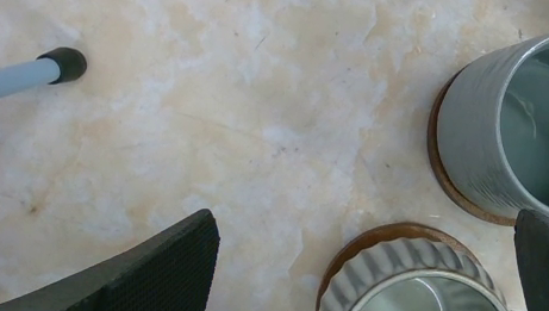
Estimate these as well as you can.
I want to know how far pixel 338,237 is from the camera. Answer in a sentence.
It's 12.4 in away.
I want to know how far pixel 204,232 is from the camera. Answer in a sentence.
It's 5.5 in away.
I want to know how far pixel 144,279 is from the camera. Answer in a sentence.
It's 4.1 in away.
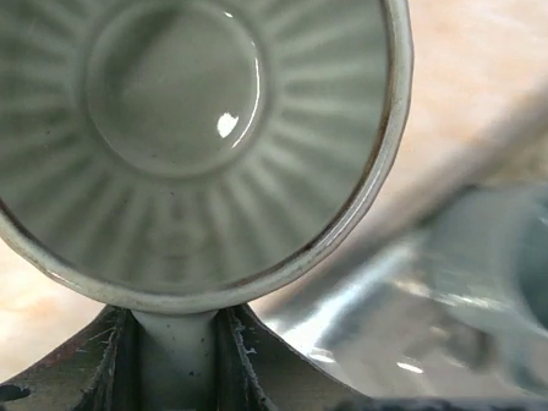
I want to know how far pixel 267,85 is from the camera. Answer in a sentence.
It's 5.6 in away.
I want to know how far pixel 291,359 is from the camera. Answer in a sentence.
It's 3.5 in away.
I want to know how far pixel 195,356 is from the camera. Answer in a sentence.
It's 4.2 in away.
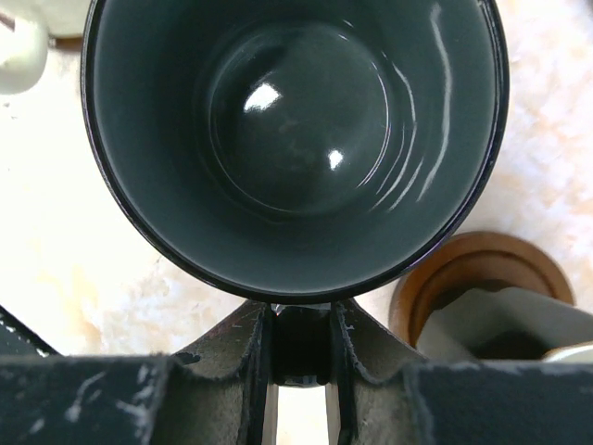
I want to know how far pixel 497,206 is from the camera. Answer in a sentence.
It's 9.1 in away.
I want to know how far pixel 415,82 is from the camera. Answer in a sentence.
It's 5.4 in away.
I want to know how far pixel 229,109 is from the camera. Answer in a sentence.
It's 6.0 in away.
